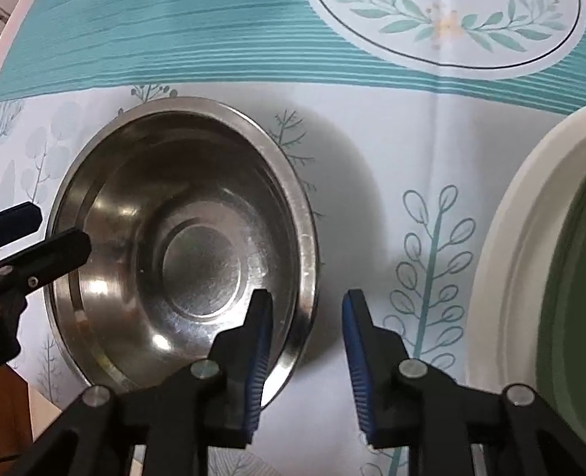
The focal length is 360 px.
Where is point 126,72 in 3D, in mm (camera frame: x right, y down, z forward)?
(-124, -119, 225)

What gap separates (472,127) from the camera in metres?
0.156

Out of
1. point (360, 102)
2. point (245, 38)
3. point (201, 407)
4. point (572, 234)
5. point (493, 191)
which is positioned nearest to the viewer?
point (201, 407)

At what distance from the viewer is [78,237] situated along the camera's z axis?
0.144 meters

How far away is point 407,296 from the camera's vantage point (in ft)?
0.522

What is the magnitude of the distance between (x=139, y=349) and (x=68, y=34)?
11.91 inches

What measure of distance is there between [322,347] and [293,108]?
4.84 inches

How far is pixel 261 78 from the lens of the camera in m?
0.191

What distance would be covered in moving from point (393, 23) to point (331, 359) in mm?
183

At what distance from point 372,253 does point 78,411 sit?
0.136 meters

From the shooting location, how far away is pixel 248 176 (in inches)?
6.42

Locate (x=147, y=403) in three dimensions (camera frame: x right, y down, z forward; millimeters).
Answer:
(-35, 40, 76)

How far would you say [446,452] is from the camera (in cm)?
5.5

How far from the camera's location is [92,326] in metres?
0.170

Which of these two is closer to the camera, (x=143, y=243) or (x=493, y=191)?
(x=493, y=191)

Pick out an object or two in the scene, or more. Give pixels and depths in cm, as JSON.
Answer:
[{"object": "white plate", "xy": [512, 213], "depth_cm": 13.3}]

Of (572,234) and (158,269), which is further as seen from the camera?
(158,269)

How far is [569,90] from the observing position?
141mm
